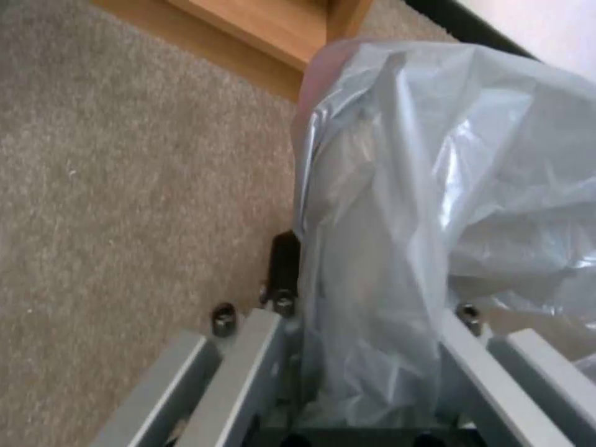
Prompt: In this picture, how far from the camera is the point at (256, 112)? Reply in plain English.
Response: 41.6 centimeters.

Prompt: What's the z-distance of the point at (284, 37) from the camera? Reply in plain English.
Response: Around 37.1 centimeters.

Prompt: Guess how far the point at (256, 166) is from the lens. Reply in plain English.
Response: Maybe 39.5 centimeters.

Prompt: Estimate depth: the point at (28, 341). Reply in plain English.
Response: Somewhere near 26.4 centimeters.

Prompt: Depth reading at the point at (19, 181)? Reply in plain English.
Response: Roughly 29.0 centimeters from the viewpoint.

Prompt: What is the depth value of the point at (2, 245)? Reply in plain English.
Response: Maybe 27.4 centimeters.

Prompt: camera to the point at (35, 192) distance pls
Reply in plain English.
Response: The depth is 29.2 centimeters.

